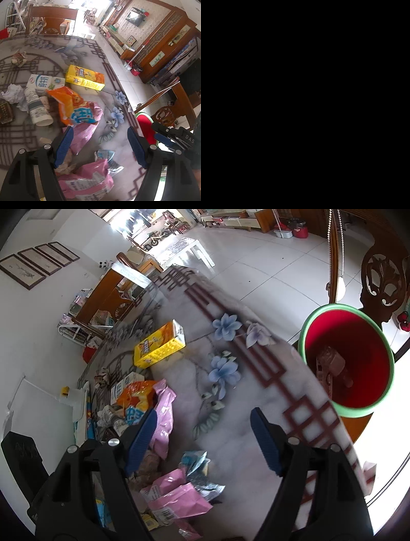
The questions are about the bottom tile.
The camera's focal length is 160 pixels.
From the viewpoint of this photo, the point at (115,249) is 2243 millimeters away.
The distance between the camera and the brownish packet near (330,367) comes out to 343 millimeters.
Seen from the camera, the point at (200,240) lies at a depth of 2335 millimeters.
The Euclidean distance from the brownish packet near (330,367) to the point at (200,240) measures 3243 millimeters.
